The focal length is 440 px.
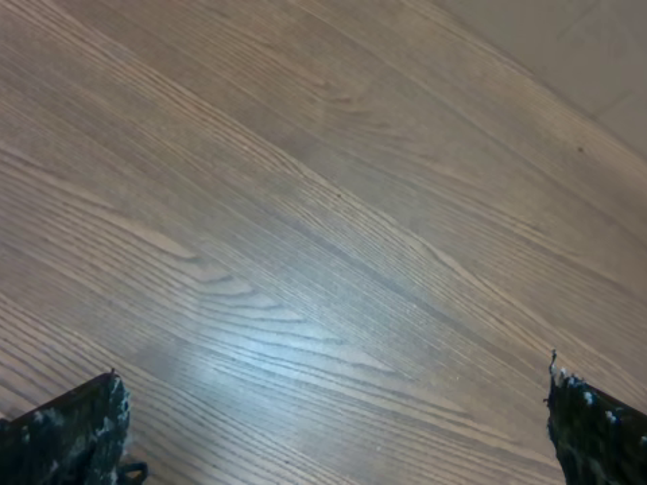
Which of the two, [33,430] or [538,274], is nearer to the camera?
[33,430]

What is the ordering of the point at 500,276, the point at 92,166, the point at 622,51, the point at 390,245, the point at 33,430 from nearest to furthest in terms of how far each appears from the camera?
1. the point at 33,430
2. the point at 92,166
3. the point at 390,245
4. the point at 500,276
5. the point at 622,51

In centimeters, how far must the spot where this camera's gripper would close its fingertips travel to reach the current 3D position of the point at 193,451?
37.8

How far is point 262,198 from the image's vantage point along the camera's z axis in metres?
0.501

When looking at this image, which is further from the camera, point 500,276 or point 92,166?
point 500,276

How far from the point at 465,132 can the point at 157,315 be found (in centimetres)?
46.9

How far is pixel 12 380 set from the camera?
388mm

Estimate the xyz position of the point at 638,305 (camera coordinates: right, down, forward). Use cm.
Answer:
(47.1, 9.4, 62.9)

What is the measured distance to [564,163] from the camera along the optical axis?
2.169ft

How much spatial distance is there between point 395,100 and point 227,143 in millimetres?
241

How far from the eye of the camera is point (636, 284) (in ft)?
2.095

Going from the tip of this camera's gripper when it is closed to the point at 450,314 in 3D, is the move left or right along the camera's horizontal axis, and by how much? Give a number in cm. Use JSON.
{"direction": "right", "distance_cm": 15.4}

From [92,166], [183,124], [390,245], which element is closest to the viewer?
[92,166]

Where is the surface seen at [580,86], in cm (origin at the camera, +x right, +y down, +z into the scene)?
(41.1, -24.9, 67.7)

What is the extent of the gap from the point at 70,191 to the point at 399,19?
1.632 ft

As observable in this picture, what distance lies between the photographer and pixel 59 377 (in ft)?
1.309

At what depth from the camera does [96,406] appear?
85mm

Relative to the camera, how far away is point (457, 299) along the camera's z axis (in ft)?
1.774

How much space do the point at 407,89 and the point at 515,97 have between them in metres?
0.192

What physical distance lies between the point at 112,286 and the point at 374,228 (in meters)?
0.290

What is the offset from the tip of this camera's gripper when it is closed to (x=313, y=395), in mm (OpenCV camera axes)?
(-13, 126, 364)

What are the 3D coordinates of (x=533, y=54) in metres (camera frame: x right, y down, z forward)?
(0.331, -0.297, 0.673)

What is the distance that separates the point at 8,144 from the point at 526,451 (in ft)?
2.157

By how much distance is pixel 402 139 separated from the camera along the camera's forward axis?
582 millimetres

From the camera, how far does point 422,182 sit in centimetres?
57.2

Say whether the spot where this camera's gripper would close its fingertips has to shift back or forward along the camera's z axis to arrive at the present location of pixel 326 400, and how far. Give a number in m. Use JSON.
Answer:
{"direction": "forward", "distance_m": 0.366}

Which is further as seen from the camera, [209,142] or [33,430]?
[209,142]
